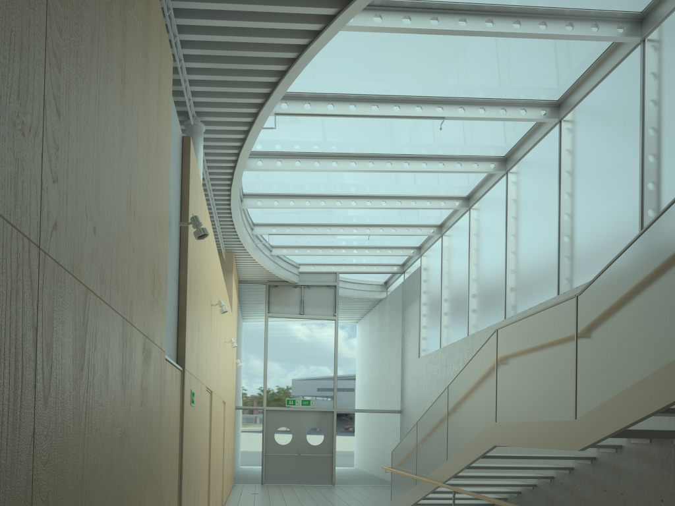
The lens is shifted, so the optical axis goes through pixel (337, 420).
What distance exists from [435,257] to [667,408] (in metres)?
10.6

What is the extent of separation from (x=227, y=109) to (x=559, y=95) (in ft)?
14.7

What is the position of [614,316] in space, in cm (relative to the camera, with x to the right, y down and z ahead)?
(198, -74, 401)

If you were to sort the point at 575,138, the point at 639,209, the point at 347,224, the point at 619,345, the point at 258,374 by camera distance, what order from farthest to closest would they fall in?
the point at 258,374 → the point at 347,224 → the point at 575,138 → the point at 639,209 → the point at 619,345

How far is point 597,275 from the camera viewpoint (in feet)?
13.8

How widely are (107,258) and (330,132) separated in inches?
275

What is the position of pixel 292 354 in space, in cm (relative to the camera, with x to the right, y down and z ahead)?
(-127, -187, 1578)

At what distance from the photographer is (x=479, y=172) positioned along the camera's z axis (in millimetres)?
9486

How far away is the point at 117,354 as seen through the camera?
257 centimetres

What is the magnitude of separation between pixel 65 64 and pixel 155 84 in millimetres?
1731

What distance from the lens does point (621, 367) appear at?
3911 millimetres

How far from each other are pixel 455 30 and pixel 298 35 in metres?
1.68

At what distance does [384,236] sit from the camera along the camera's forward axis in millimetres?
13514

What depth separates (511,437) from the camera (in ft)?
18.2

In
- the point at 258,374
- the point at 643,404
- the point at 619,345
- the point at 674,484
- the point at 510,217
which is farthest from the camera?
the point at 258,374

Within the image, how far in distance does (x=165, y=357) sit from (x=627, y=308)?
3255 millimetres

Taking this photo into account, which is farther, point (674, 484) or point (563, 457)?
point (563, 457)

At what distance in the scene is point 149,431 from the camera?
3.37m

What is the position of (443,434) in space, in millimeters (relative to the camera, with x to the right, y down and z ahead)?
(1449, 191, 7671)

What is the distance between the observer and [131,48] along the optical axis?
107 inches

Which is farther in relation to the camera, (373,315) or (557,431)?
(373,315)

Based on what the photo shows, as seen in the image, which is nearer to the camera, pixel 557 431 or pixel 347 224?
pixel 557 431

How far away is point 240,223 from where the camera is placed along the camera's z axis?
10.6 meters
